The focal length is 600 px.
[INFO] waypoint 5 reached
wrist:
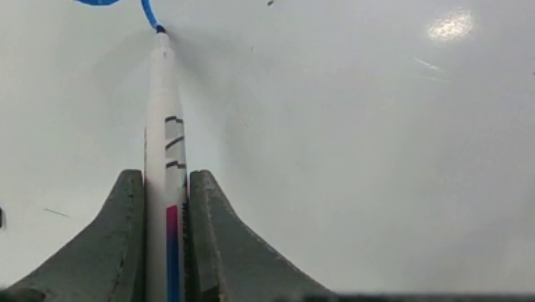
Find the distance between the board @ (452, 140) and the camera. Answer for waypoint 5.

0.190 meters

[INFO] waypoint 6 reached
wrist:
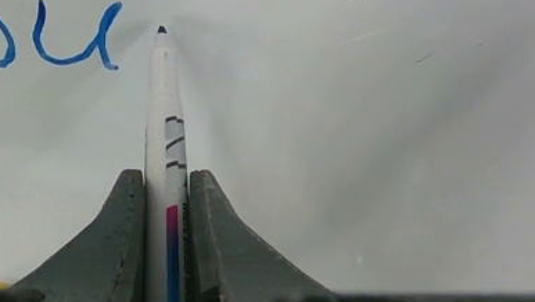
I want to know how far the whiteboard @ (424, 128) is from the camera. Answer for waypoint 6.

0.216 meters

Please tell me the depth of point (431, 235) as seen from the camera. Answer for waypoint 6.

0.256 meters

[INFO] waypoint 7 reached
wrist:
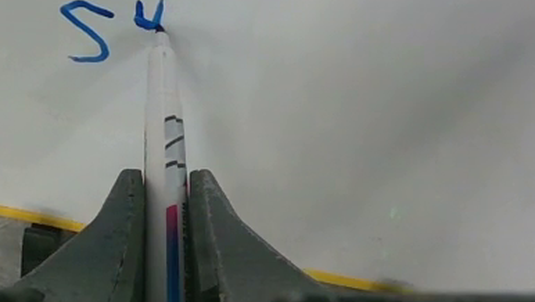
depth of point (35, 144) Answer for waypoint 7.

0.215 meters

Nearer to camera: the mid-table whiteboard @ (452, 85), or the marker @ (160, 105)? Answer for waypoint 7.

the marker

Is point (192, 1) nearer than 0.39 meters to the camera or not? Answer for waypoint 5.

yes

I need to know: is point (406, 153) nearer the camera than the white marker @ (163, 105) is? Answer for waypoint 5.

no

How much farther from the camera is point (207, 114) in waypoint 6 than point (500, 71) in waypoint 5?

0.038 meters

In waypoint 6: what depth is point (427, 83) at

0.203 meters

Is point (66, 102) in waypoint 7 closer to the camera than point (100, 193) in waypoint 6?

yes

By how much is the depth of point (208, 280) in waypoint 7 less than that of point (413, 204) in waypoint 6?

0.160 meters

